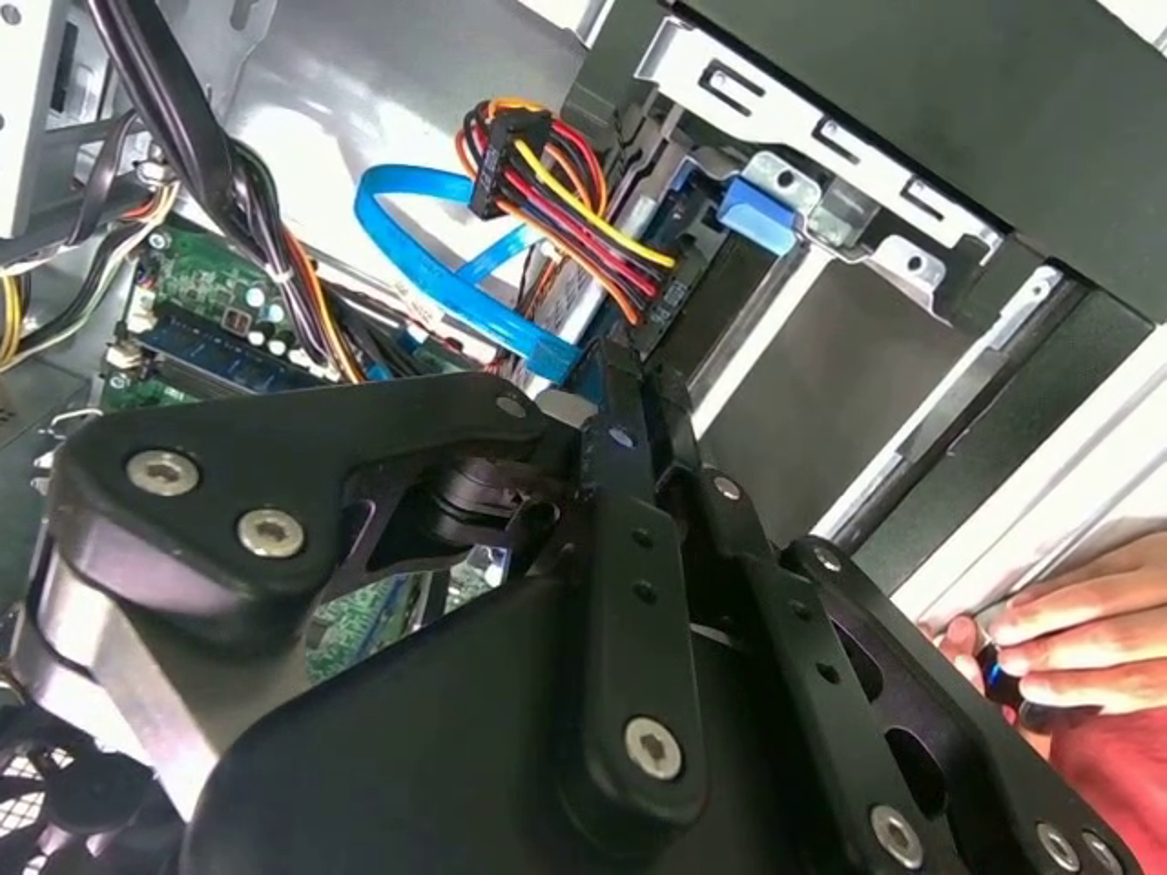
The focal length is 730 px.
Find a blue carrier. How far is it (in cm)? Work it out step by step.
Position in the image: (757, 205)
Endpoints: (722, 196), (794, 235)
Size in the image = √((794 - 722)² + (235 - 196)²) = 82 px
Actual size ≈ 1.7 cm
Distance from the camera = focal length · actual size / size in the image = 730 · 1.7 / 82 = 15.1 cm
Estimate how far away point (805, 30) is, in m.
0.12
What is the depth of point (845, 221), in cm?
15.7
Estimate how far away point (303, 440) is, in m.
0.09
